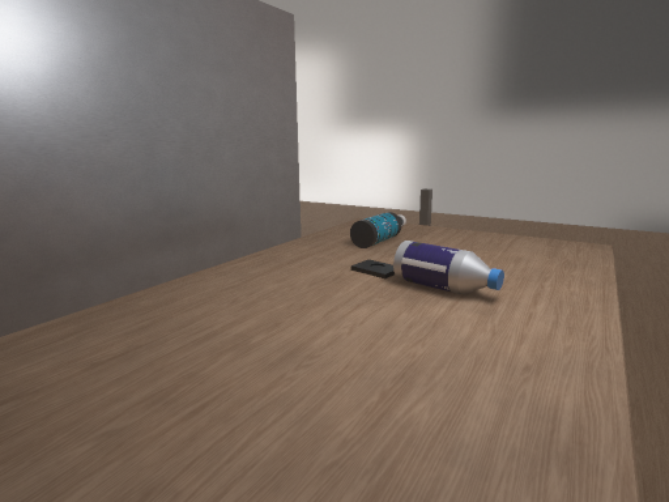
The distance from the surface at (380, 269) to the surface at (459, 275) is 6.3 inches.
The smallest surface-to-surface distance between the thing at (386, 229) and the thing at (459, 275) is 6.6 inches.
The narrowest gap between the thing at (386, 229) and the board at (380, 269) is 3.8 inches.
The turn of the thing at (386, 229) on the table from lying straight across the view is 55 degrees.
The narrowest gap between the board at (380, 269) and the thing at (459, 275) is 0.9 inches.
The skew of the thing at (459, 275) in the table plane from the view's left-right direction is 41 degrees.
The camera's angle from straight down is 75 degrees.
